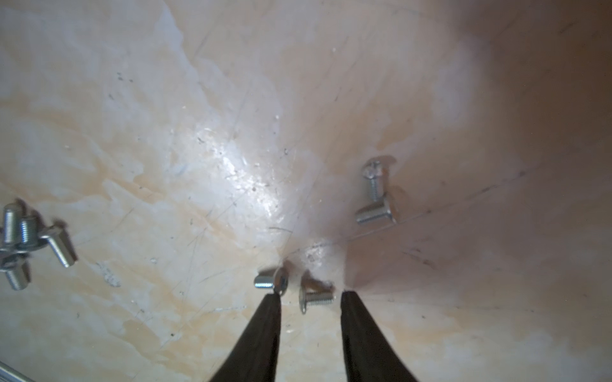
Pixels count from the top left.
Fingers up or down in cam image for the short screw at (373,171) ... up
the short screw at (373,171) side relative to gripper (left/right) ... right
